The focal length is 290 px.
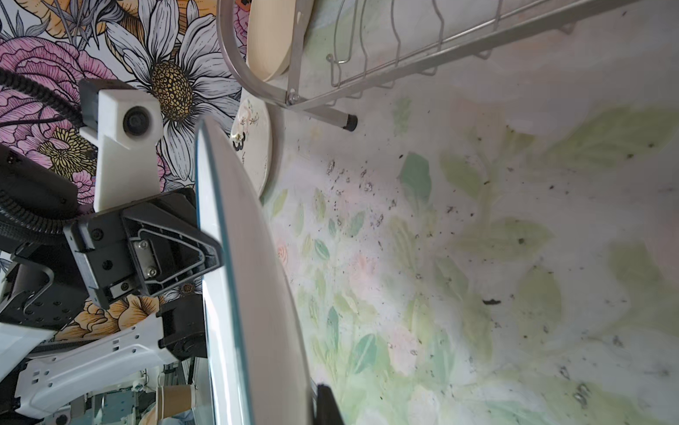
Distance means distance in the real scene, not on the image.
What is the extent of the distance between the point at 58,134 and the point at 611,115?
73.4cm

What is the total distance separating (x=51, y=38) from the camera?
453 mm

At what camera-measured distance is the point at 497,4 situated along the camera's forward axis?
0.23 metres

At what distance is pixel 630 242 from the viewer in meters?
0.17

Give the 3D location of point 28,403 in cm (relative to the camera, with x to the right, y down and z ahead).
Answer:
(-39.8, 22.7, 30.6)

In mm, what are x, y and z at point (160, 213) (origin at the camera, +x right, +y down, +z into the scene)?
(-127, 1, 192)

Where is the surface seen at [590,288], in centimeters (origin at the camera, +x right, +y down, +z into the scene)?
(13.4, 4.0, 17.5)

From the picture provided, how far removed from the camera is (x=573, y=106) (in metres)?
0.19

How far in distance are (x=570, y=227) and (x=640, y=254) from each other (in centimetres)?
2.9

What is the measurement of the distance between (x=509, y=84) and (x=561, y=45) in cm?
2.9

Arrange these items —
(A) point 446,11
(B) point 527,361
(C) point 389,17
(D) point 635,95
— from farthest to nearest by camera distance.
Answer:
1. (C) point 389,17
2. (A) point 446,11
3. (B) point 527,361
4. (D) point 635,95

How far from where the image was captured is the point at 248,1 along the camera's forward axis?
0.62 meters

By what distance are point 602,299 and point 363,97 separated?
24.6 centimetres

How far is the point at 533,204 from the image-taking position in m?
0.20

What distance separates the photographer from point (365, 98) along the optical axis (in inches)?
12.61

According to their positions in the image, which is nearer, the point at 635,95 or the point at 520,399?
the point at 635,95

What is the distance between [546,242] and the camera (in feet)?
0.63

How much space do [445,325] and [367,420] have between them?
0.14 m

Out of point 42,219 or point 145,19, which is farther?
point 145,19

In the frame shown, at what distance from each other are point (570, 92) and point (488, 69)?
54 mm

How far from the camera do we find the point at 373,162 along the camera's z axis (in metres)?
0.31

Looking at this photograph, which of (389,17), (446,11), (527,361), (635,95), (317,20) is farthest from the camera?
(317,20)
